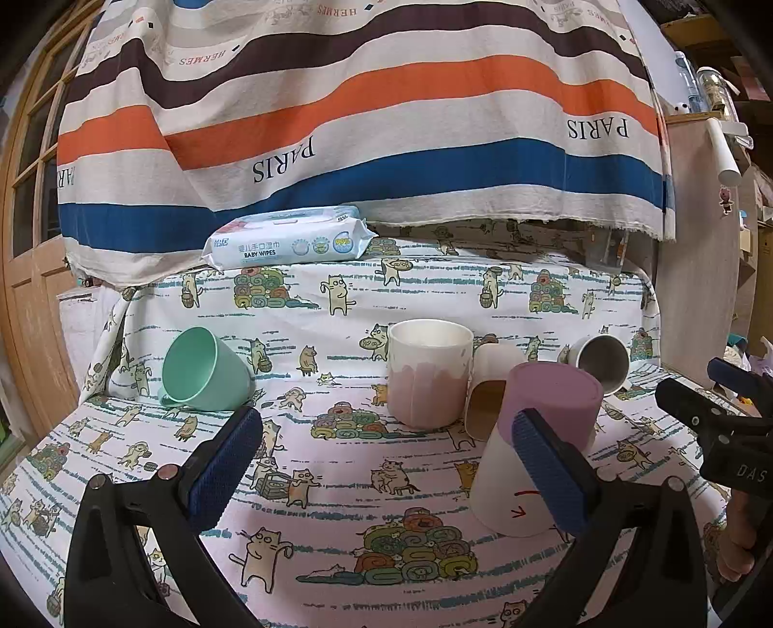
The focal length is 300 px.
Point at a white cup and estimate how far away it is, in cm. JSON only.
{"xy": [430, 354], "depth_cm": 24.8}
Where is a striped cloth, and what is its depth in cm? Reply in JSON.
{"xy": [205, 114], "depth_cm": 27.3}
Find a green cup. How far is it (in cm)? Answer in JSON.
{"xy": [199, 361], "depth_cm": 30.7}
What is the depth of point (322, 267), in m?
0.341
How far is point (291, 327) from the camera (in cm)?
35.6
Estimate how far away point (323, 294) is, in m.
0.350
